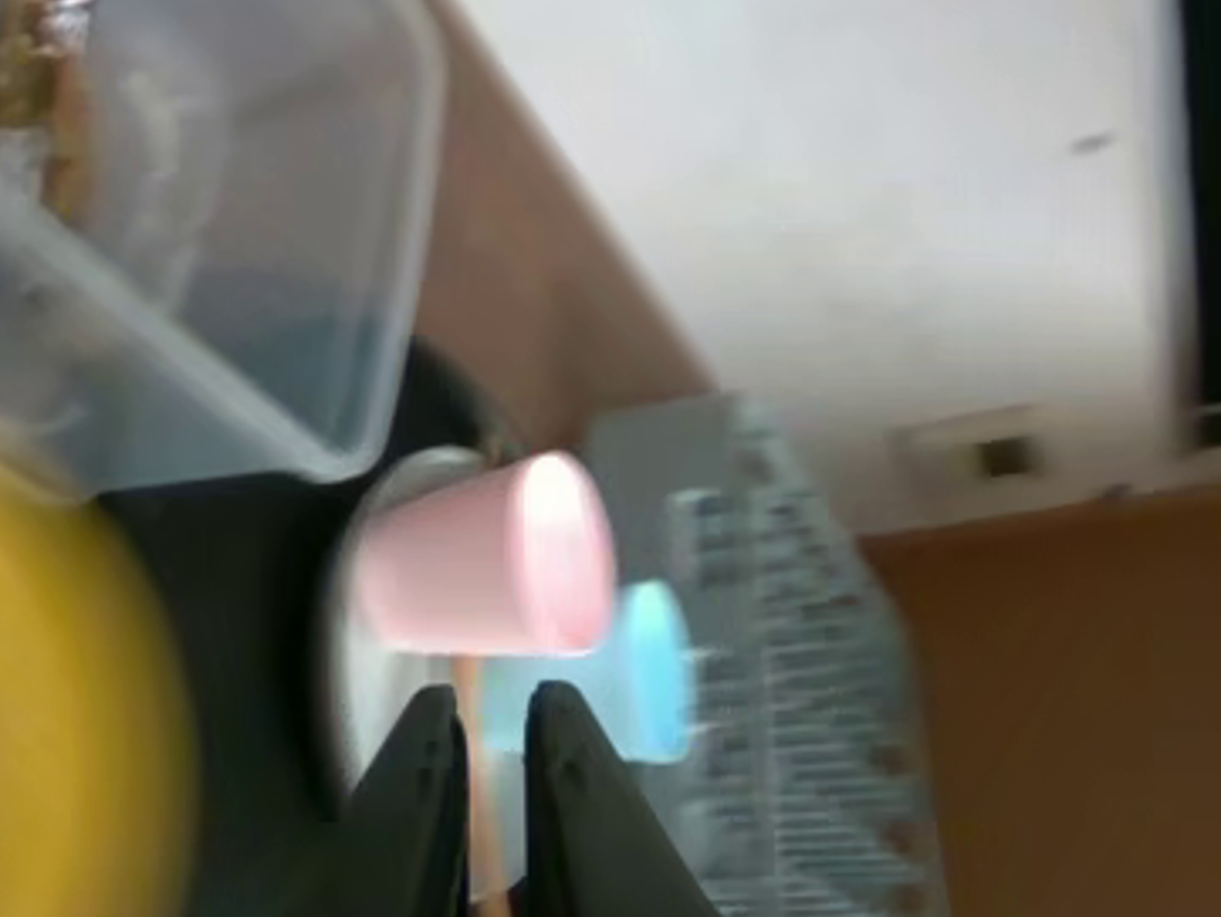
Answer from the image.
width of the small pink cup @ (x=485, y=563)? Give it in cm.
about 6.7 centimeters
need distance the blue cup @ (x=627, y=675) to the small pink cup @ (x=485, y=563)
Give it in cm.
about 10.2 centimeters
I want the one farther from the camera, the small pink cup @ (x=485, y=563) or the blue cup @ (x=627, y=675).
the blue cup
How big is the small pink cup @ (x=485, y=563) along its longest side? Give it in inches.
about 4.0 inches
